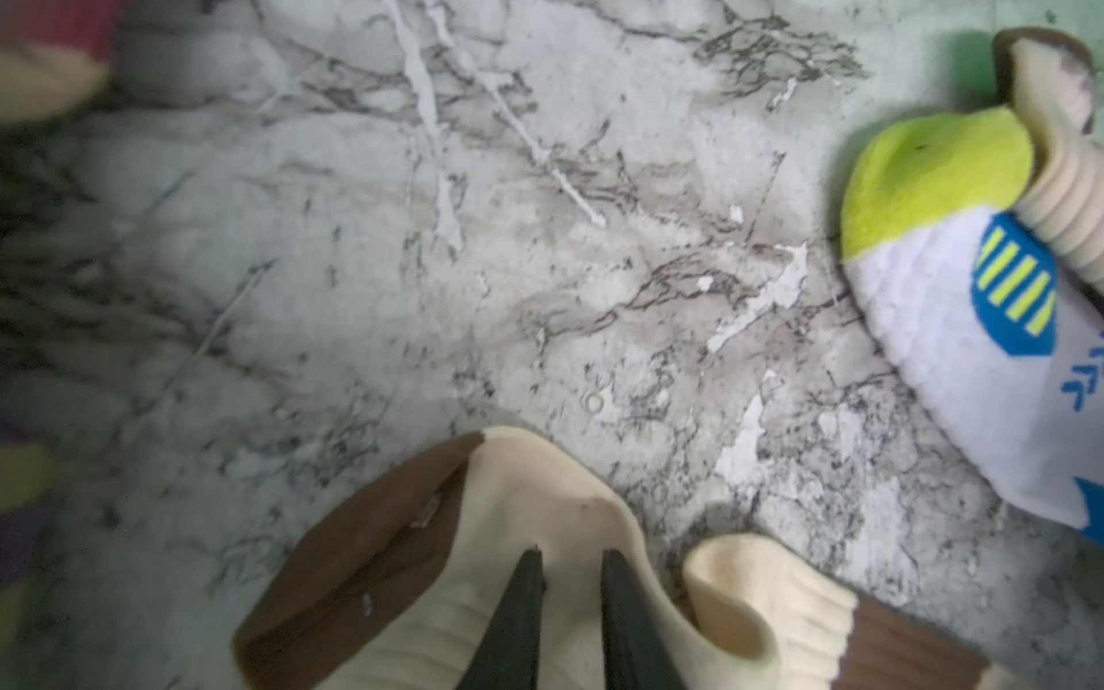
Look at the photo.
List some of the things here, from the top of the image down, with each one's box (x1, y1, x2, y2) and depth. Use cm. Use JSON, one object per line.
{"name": "white and yellow sock", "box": [842, 108, 1104, 539], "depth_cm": 11.8}
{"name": "brown and beige sock", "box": [683, 535, 1032, 690], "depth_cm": 11.4}

